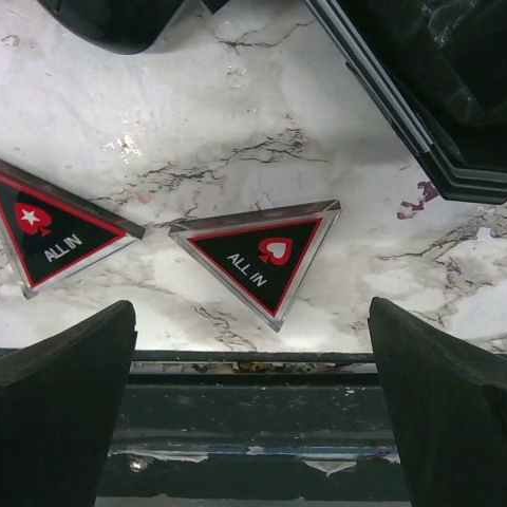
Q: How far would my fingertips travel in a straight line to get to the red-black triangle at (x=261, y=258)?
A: approximately 3.5 centimeters
